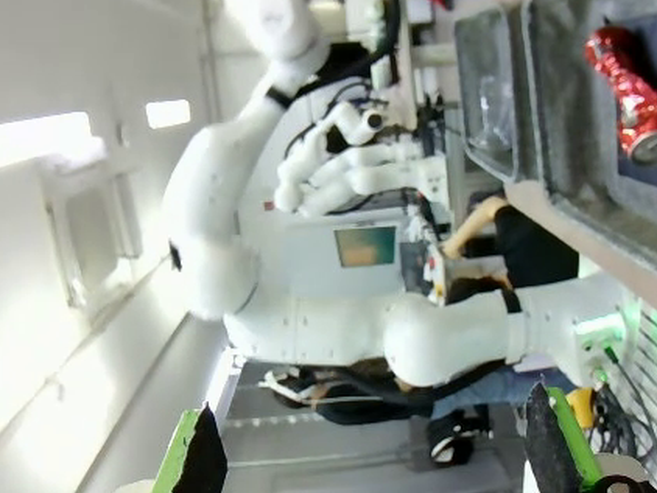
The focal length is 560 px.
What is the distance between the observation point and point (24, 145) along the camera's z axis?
7.817 ft

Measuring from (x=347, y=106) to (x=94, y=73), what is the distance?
5.626 ft

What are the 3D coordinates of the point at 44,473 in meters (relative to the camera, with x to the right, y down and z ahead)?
(-1.272, 0.994, 2.169)

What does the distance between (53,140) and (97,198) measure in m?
0.510

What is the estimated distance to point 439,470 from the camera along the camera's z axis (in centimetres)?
394.8

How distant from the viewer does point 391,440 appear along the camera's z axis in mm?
4306

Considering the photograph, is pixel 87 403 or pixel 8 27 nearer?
pixel 8 27

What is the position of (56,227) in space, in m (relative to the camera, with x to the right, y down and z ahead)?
(-1.352, -0.099, 2.614)

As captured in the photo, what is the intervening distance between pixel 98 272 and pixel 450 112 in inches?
80.54

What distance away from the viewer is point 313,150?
2442mm

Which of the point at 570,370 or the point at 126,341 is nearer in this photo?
the point at 570,370

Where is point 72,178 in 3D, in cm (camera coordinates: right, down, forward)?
(-136.2, -36.8, 280.6)

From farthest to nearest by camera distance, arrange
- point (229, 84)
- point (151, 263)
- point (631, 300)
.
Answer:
point (229, 84) → point (151, 263) → point (631, 300)

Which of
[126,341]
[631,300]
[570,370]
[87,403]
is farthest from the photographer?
[126,341]

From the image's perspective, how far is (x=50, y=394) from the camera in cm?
234.4

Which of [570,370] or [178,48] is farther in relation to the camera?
[178,48]

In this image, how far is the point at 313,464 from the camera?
4128mm

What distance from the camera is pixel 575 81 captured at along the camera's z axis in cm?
53.5

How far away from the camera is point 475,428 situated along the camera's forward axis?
3.913 m

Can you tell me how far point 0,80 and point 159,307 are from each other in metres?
1.960

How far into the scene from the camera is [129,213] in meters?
3.485

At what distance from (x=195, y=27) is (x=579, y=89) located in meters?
5.235

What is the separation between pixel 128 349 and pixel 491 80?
2.904m
